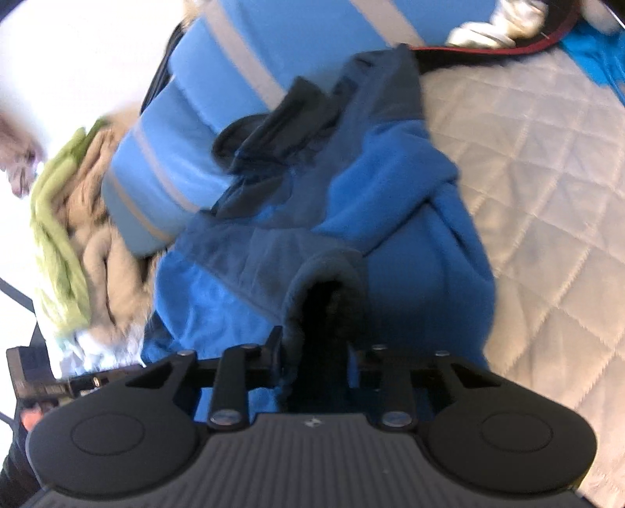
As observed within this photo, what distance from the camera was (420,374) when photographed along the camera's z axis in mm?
80

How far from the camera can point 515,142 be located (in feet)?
0.567

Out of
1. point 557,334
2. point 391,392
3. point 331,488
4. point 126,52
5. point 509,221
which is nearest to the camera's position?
point 331,488

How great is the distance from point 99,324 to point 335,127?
0.883 meters

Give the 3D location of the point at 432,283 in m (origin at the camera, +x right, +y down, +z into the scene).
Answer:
(0.070, 0.010, 0.157)

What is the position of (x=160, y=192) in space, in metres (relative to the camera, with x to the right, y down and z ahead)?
(-0.390, -0.191, 0.662)

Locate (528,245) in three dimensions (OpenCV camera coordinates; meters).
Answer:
(0.132, -0.012, 0.140)

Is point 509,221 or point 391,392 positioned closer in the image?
point 391,392

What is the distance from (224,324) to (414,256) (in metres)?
0.196

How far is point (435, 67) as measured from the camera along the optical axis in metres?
0.273

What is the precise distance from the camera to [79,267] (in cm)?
69.3

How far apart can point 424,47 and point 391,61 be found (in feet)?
0.236

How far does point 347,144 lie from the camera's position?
0.280 metres

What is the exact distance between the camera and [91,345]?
750 mm

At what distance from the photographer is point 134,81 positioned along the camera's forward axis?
74.2 cm

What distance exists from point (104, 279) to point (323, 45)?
908 mm

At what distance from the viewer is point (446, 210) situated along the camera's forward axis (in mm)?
169

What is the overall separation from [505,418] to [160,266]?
50.1cm

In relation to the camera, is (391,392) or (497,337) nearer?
(391,392)

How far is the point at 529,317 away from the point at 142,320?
2.791 feet

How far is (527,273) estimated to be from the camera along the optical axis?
0.441 ft

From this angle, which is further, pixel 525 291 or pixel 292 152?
pixel 292 152

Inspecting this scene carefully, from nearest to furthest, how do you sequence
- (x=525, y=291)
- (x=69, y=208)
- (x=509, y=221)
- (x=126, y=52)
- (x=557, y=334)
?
(x=557, y=334)
(x=525, y=291)
(x=509, y=221)
(x=126, y=52)
(x=69, y=208)
